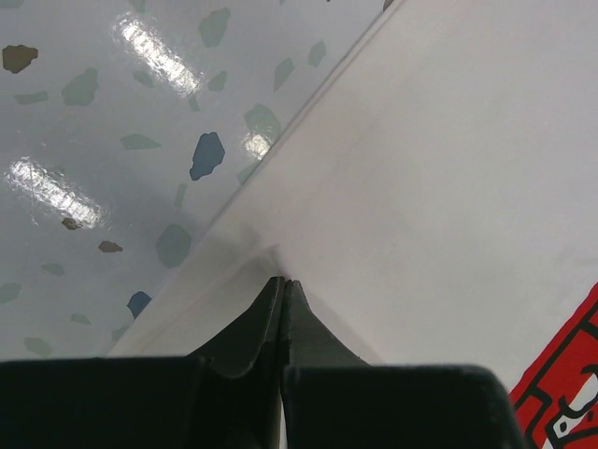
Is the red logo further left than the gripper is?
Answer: no
